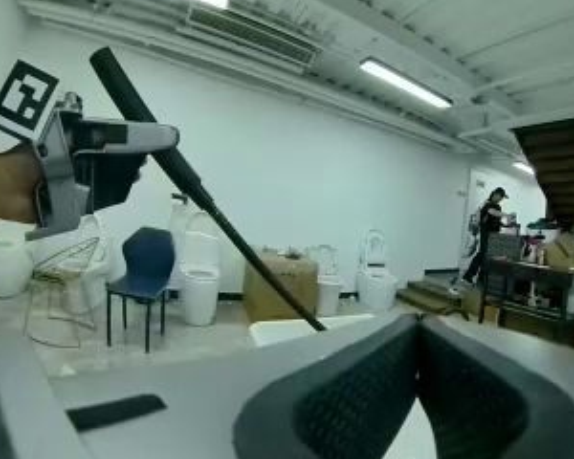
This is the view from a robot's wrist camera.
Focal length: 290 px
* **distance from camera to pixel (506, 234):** 2.84 m
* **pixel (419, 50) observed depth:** 2.04 m
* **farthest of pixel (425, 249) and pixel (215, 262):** pixel (425, 249)
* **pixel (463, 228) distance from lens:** 4.50 m
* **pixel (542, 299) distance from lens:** 2.29 m
